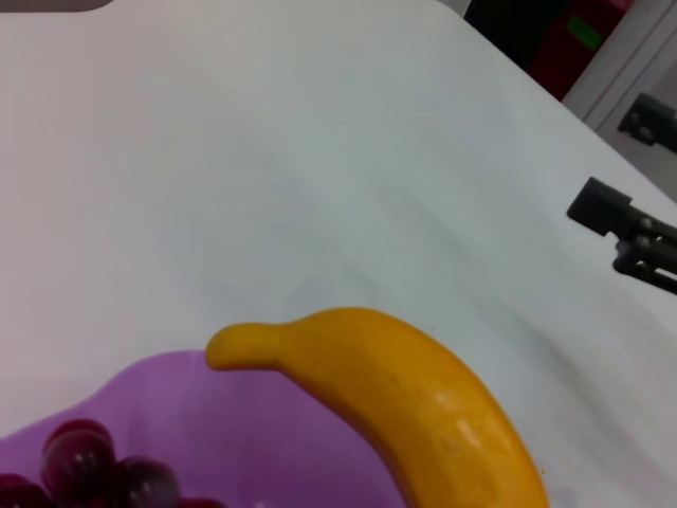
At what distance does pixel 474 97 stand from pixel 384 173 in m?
0.170

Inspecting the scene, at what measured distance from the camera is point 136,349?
0.286m

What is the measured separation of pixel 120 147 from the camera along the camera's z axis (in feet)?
1.197

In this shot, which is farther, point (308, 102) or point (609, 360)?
point (308, 102)

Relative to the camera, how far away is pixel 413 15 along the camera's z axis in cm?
63.0

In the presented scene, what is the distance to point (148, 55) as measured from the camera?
43.0 cm

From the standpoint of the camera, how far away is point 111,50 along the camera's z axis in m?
0.420

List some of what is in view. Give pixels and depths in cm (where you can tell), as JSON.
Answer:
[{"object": "grape", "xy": [86, 460]}, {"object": "plate", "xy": [244, 424], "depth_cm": 27.2}, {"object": "banana", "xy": [423, 393]}]

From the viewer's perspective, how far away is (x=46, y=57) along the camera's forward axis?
15.40 inches

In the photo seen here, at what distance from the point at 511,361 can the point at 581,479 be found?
0.228ft

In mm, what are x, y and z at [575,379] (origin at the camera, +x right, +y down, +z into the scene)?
(141, 71, 374)

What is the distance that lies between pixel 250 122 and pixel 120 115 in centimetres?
8.3

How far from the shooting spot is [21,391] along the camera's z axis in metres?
0.255

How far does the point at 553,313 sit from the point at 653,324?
0.083m

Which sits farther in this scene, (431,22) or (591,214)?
(431,22)

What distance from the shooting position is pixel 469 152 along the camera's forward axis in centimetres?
50.0

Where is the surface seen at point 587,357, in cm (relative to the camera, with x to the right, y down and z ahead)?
(15.4, 6.0, 39.0)

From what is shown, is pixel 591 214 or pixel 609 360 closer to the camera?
pixel 591 214
